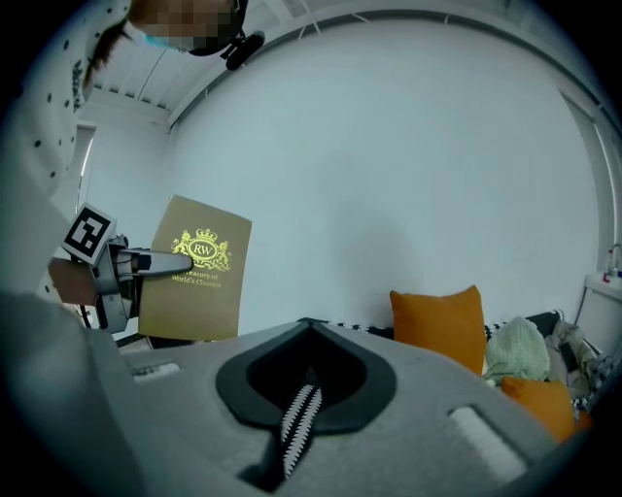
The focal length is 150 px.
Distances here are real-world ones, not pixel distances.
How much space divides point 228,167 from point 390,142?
0.916 metres

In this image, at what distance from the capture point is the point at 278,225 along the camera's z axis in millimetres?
684

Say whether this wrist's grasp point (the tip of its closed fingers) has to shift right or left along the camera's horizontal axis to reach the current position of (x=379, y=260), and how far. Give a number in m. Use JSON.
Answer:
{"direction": "right", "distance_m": 0.259}

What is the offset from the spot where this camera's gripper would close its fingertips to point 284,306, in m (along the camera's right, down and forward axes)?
(-0.133, 0.227, 0.600)

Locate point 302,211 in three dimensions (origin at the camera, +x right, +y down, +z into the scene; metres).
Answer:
(-0.041, -0.171, 0.630)

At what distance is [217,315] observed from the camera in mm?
198

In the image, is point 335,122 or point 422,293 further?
point 335,122

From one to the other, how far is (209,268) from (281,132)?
2.577 feet

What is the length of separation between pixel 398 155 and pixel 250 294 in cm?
98.2

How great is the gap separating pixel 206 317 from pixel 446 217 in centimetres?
71.6

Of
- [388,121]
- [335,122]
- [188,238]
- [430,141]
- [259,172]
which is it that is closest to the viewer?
[188,238]

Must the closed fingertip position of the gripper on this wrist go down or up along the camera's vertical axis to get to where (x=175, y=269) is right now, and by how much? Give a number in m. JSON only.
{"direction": "up", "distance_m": 0.027}

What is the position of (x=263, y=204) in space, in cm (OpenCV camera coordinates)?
(-24.4, -23.3, 70.9)

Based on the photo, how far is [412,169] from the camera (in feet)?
1.462

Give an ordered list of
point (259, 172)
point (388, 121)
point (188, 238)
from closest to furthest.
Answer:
point (188, 238)
point (388, 121)
point (259, 172)

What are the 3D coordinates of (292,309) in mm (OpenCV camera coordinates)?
(-98, 287, 690)

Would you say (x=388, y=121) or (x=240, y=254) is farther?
(x=388, y=121)

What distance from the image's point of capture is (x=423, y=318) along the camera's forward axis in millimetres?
340

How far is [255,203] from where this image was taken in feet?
2.402

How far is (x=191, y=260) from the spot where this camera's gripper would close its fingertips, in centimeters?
18.8

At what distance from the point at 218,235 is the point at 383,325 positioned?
632 millimetres

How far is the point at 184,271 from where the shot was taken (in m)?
0.171

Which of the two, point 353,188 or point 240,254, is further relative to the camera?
point 353,188

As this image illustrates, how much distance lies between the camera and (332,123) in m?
0.542

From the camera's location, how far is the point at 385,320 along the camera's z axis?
526 mm

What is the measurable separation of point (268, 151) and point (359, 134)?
461mm

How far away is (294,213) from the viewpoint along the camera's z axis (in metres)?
0.646
